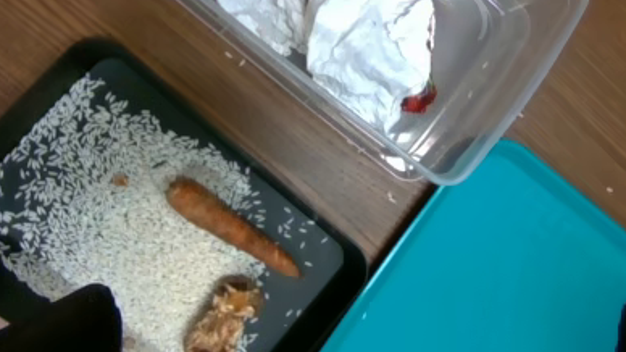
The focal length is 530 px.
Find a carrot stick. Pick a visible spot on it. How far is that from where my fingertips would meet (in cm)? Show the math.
Where the fingertips would meet: pixel (366, 315), depth ≈ 9.5 cm
Carrot stick: pixel (196, 202), depth ≈ 38.4 cm
Ahead = object depth − fingertip depth = 38.4 − 9.5 = 28.9 cm
Right of the fingertips ≈ -12.8 cm
Down from the fingertips ≈ 2.0 cm
Straight-line distance = √(ahead² + right² + down²) = √(28.9² + (-12.8)² + 2.0²) = 31.7 cm
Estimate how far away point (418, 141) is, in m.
0.45
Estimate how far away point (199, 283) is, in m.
0.41
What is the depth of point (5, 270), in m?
0.38
